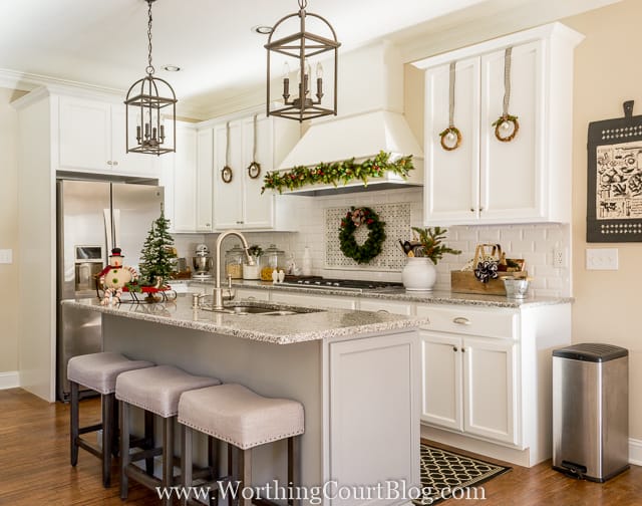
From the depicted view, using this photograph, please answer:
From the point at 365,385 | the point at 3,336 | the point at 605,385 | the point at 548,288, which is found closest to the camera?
the point at 365,385

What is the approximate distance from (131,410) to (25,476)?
0.65 m

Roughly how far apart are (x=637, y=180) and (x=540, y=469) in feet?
5.63

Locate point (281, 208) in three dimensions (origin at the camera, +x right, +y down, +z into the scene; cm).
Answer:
(-36, -40, 554)

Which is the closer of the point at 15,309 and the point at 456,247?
the point at 456,247

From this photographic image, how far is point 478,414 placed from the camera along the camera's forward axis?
359 centimetres

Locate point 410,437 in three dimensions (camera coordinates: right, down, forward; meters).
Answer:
(0.41, 0.84, 2.80)

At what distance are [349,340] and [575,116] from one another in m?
2.22

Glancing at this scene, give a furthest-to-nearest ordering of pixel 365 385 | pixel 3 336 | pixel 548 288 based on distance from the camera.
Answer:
pixel 3 336
pixel 548 288
pixel 365 385

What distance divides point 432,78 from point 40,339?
152 inches

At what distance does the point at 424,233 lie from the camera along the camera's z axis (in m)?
4.54

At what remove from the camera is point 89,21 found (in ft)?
14.0

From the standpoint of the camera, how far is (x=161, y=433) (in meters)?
3.43

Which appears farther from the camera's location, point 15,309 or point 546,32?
point 15,309

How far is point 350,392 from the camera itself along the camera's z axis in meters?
2.54

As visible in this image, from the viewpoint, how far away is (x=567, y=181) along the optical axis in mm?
3721

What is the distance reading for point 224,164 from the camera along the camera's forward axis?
6.01 meters

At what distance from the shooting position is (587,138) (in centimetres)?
368

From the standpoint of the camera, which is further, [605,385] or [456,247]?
[456,247]

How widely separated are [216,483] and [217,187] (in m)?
3.83

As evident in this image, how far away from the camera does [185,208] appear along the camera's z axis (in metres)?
6.25

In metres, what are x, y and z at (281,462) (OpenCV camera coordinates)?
(-0.17, 0.92, 2.68)

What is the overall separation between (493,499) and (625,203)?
182cm
